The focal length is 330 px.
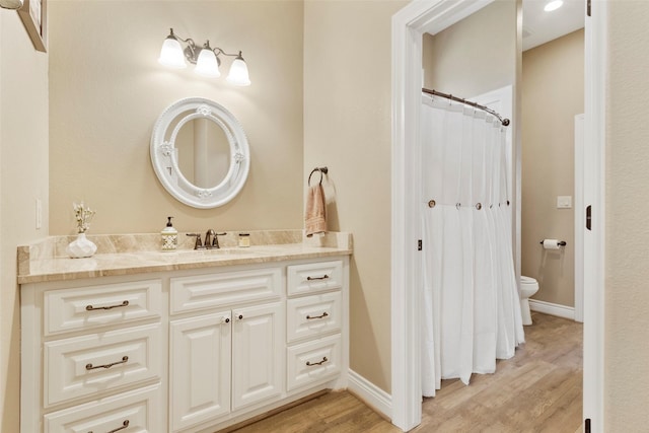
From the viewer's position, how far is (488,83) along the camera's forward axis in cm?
302

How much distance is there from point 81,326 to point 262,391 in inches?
36.3

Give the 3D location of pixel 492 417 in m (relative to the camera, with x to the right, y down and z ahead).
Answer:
(0.91, 1.09, 1.77)

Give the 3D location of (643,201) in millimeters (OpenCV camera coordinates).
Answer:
(871, -42, 891)

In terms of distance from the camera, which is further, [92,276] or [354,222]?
[354,222]

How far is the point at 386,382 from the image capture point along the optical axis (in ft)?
5.96

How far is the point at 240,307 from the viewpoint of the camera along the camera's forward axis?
1.68 m

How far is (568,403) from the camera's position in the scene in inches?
74.6

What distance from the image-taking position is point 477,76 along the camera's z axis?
312 cm

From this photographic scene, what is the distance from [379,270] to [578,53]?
3361 millimetres

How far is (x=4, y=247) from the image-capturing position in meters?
1.04

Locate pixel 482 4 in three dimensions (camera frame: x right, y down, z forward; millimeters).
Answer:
(914, -1229, 1890)

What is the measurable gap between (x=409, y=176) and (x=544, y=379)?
1.69 m

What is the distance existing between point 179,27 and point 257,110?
68cm

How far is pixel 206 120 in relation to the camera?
219 cm

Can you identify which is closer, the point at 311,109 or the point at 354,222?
the point at 354,222

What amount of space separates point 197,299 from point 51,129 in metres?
1.21

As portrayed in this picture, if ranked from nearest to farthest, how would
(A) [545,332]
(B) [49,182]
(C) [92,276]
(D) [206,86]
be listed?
(C) [92,276] → (B) [49,182] → (D) [206,86] → (A) [545,332]

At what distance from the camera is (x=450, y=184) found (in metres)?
2.26

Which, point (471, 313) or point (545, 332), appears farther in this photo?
point (545, 332)

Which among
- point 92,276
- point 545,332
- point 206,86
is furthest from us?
point 545,332

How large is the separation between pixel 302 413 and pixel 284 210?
1.36 meters

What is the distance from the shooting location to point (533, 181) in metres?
3.63
